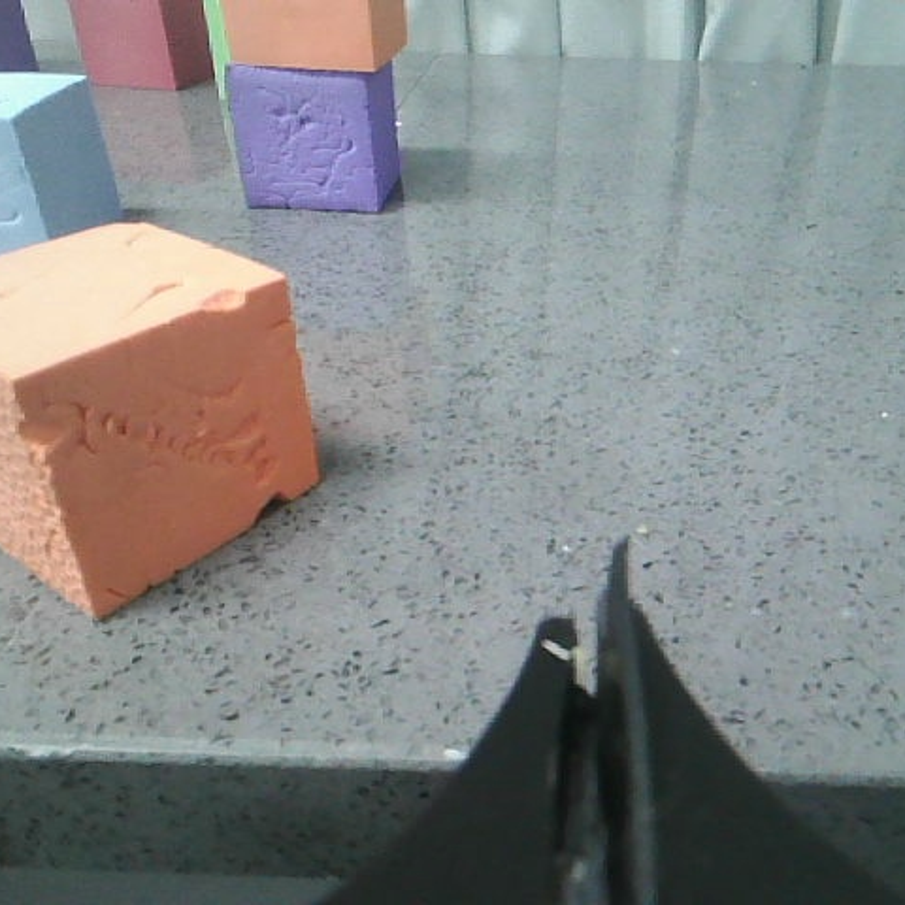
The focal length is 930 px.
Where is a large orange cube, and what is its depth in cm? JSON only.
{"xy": [342, 36], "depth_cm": 37.3}
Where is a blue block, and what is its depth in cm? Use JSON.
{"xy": [48, 187], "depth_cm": 34.3}
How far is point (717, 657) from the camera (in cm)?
19.8
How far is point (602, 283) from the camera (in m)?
0.359
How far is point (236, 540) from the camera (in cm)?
22.5
